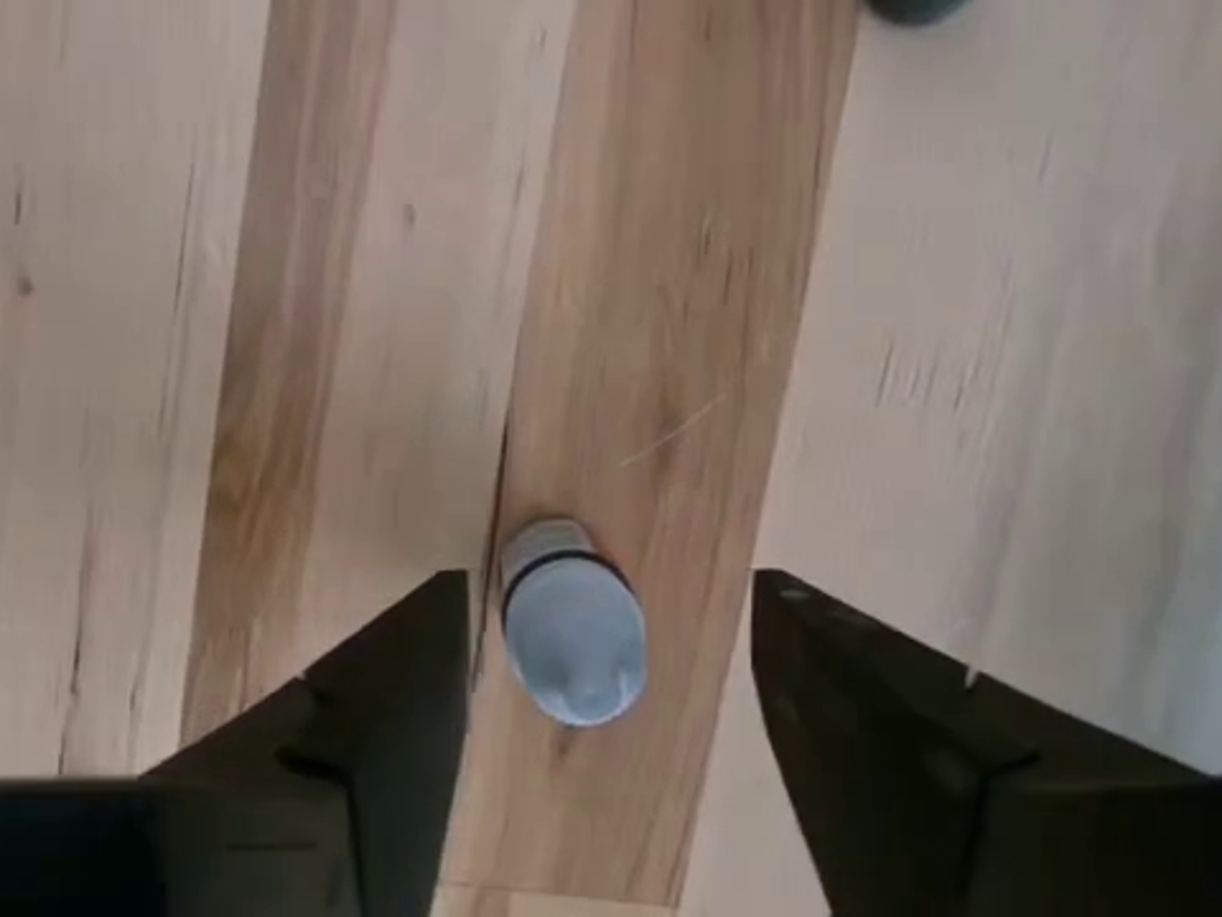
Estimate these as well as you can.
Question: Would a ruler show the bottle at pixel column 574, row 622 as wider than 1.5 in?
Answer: no

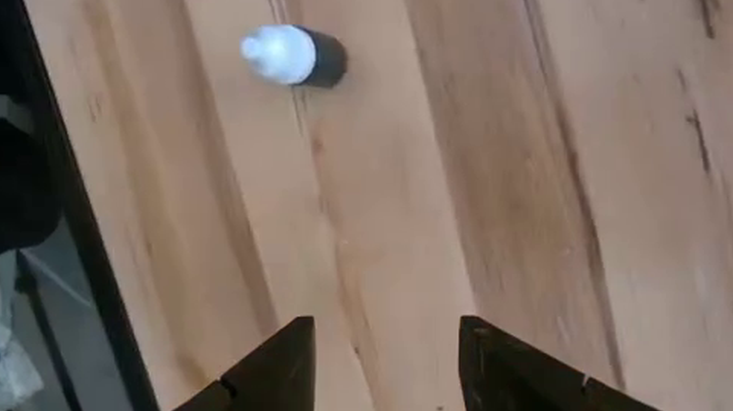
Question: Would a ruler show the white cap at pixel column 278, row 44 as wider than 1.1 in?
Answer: no

